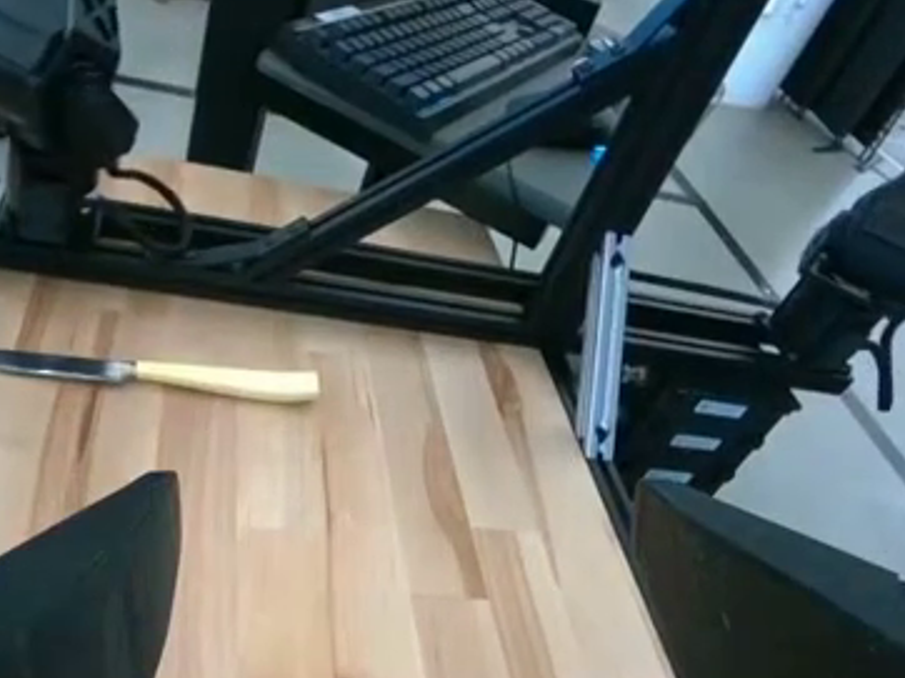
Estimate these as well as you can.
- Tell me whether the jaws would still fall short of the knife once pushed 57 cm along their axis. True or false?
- false
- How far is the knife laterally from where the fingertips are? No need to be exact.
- left by 5 cm
